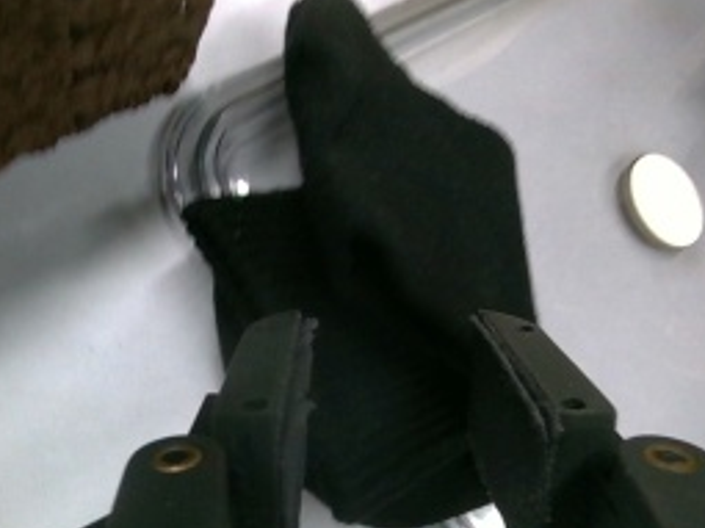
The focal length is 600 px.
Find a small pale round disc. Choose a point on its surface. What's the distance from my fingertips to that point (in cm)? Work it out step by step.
Where the fingertips would meet: pixel (383, 363), depth ≈ 11.4 cm
Small pale round disc: pixel (659, 192), depth ≈ 21.0 cm
Forward = object depth - fingertip depth = 21.0 - 11.4 = 9.6 cm
Right of the fingertips ≈ 10.5 cm
Down from the fingertips ≈ -5.4 cm
Distance = √(forward² + right² + down²) = √(9.6² + 10.5² + (-5.4)²) = 15.2 cm
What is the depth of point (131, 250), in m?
0.138
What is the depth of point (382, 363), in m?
0.122
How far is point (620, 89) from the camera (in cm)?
22.5
